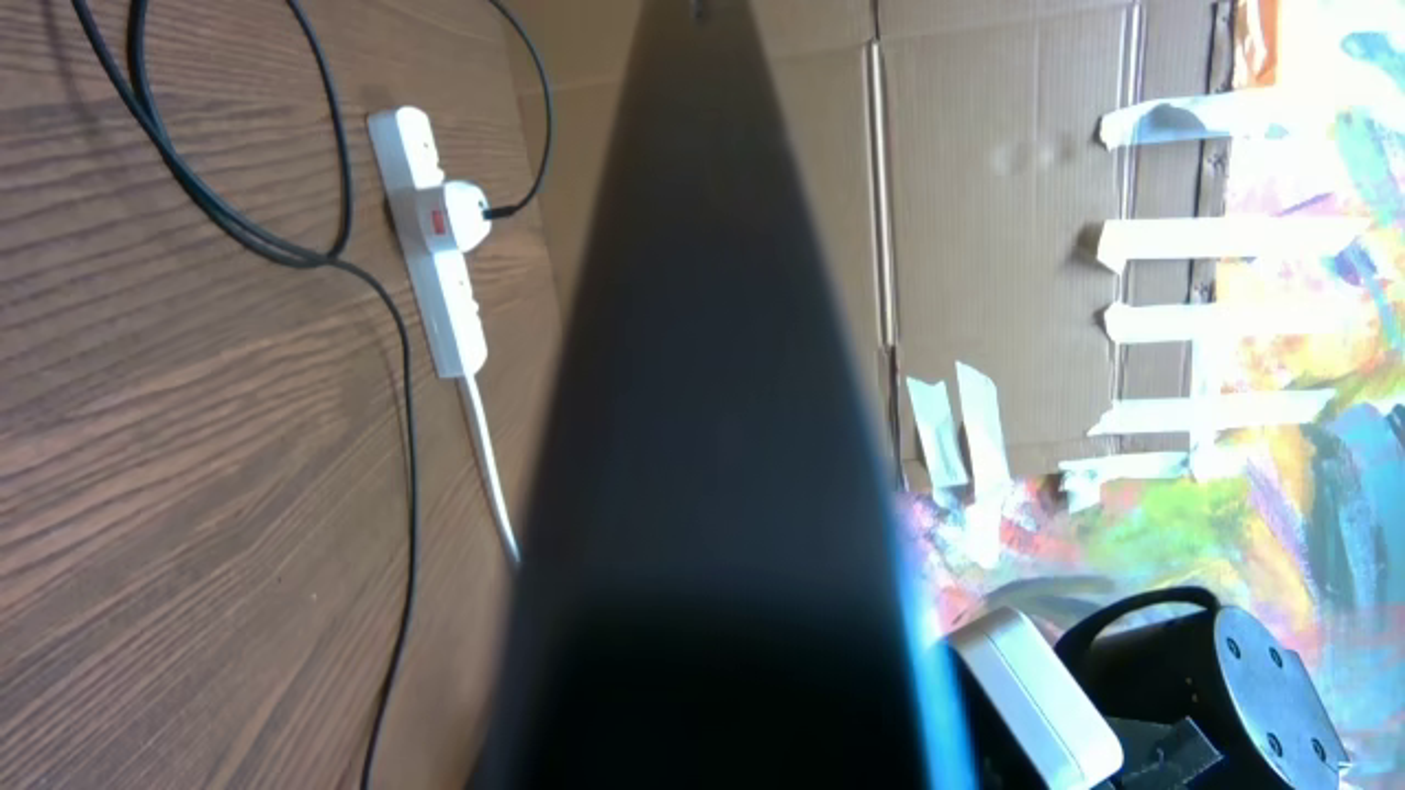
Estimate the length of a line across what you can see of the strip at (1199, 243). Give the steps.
True size ≈ 32.4 cm
Endpoints: (1098, 247), (1352, 239)
Apparent size = √((1352 - 1098)² + (247 - 239)²) = 254 px
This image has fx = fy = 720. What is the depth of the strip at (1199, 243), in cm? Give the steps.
Distance from the camera = focal length · true size / apparent size = 720 · 32.4 / 254 = 91.8 cm
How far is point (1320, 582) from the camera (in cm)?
109.6
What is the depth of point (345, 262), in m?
0.459
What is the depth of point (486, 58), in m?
0.775
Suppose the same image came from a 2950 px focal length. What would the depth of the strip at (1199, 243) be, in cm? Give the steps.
Distance from the camera = focal length · true size / apparent size = 2950 · 32.4 / 254 = 376.3 cm
